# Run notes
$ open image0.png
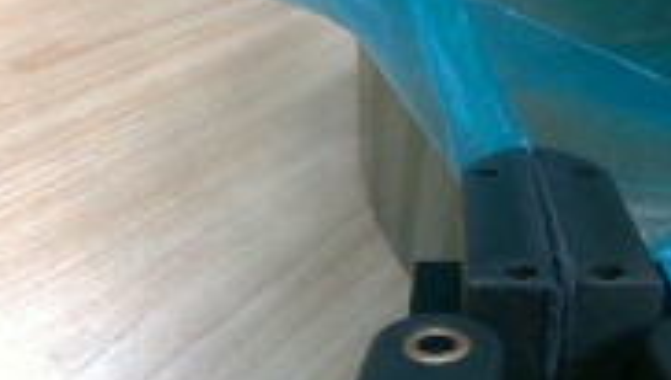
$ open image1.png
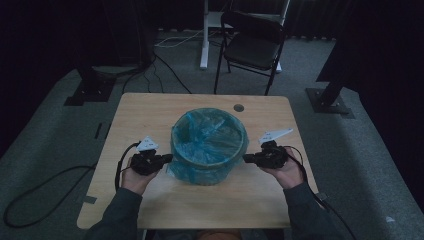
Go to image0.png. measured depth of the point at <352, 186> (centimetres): 23.8
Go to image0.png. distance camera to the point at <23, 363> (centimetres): 20.6
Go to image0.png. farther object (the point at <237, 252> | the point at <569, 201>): point at <237, 252>
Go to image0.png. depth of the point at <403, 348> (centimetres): 7.5
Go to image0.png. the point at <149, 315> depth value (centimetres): 21.4
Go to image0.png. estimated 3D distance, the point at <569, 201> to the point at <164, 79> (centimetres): 18.2
